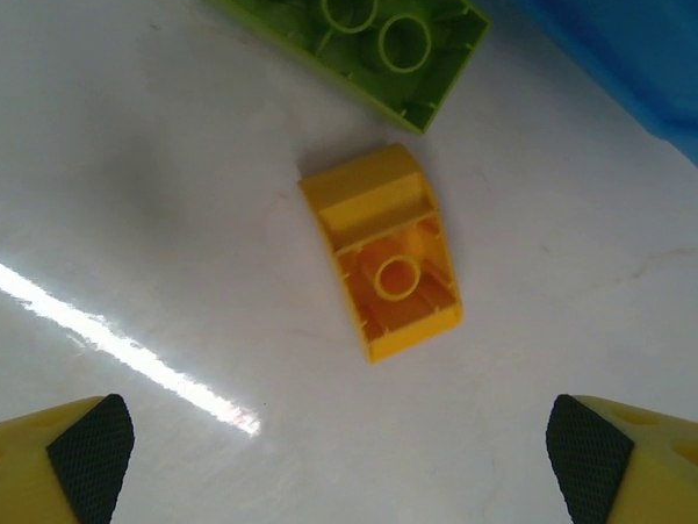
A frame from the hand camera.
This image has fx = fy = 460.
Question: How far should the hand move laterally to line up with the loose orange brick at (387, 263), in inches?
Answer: For the fingers to line up with the loose orange brick at (387, 263), the hand should shift 0.6 in right.

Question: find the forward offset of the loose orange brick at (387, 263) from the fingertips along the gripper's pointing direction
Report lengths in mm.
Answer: Ignoring sideways offset, the loose orange brick at (387, 263) is ahead of the fingertips along the tool axis by 42 mm.

